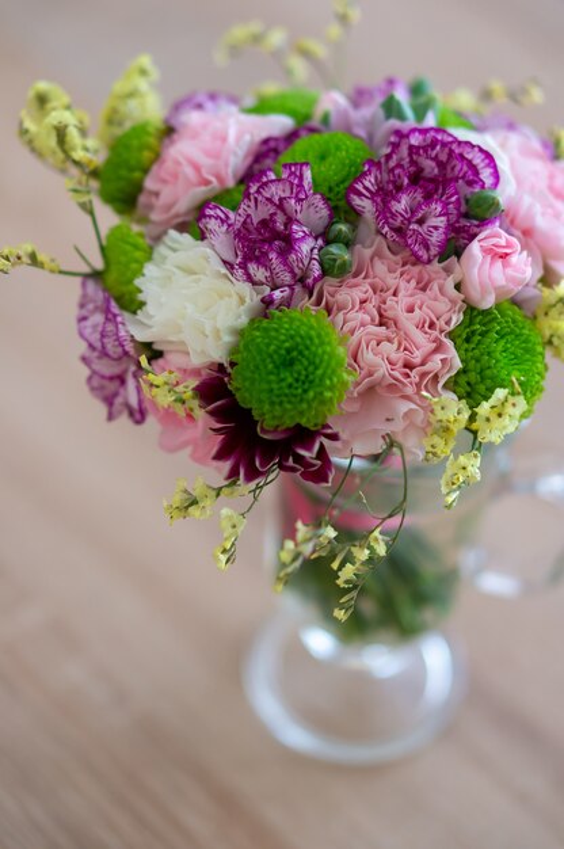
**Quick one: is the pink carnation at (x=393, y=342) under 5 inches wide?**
Yes.

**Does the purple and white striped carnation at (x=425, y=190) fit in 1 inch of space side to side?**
No.

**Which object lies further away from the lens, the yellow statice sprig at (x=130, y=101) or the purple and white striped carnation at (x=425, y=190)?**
The yellow statice sprig is more distant.

